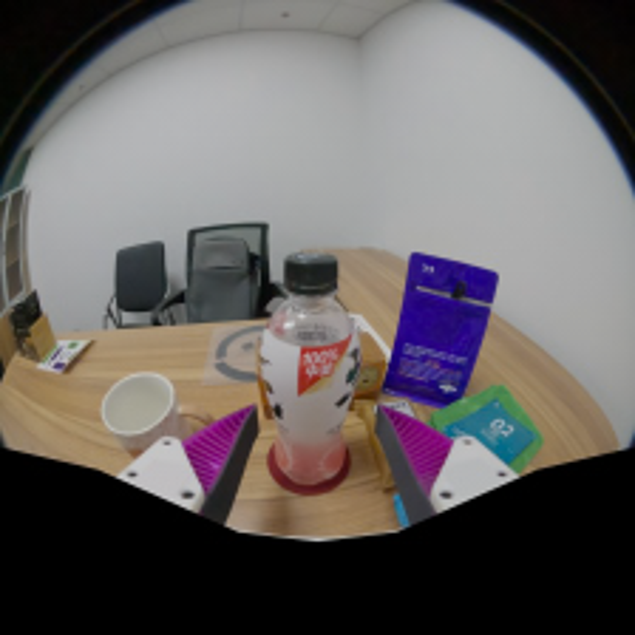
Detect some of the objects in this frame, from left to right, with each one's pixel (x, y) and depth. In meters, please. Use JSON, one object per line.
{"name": "black chair", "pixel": [140, 282], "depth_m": 1.130}
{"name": "white mug", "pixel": [140, 409], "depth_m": 0.210}
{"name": "black chair", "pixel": [228, 265], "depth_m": 1.009}
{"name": "gray office chair", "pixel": [256, 236], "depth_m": 1.137}
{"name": "red round coaster", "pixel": [284, 480], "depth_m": 0.208}
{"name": "plastic drink bottle", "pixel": [310, 361], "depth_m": 0.132}
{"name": "small cardboard box", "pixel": [372, 375], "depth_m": 0.291}
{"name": "purple pouch bag", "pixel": [446, 304], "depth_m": 0.278}
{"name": "green packet", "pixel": [494, 418], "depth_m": 0.234}

